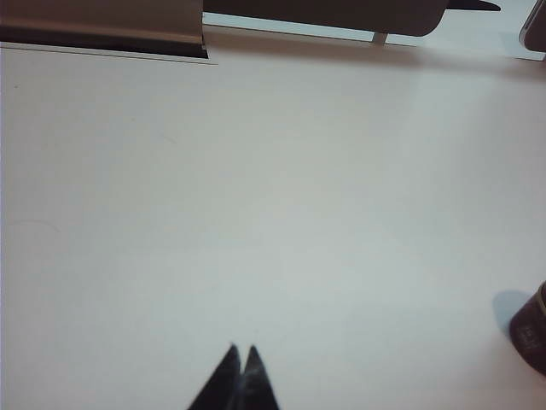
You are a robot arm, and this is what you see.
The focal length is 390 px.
14 centimeters — is the point at [78, 160] closer than that to the camera? Answer: No
At what distance from the camera does the point at [118, 345] appear? In cm, please. Answer in a sentence. Answer: In this image, the depth of the point at [118, 345] is roughly 20.6 centimeters.
Identify the one closer to the camera: the point at [84, 174] or the point at [442, 320]. Answer in a sentence. Answer: Comparing the point at [84, 174] and the point at [442, 320], the smaller distance from the camera belongs to the point at [442, 320].
closer one? the point at [338, 169] / the point at [467, 39]
Answer in a sentence. Answer: Of the point at [338, 169] and the point at [467, 39], the shallower in depth is the point at [338, 169].
Depth estimate for the point at [463, 347], please. In cm, please. Answer in a sentence. Answer: Measured from the camera, the point at [463, 347] is 24.2 centimeters away.
How long would a straight line from the point at [84, 174] to the point at [338, 169] be? In cm, please. Answer in a sentence. Answer: Measured point to point, the point at [84, 174] and the point at [338, 169] are 21.8 centimeters apart.
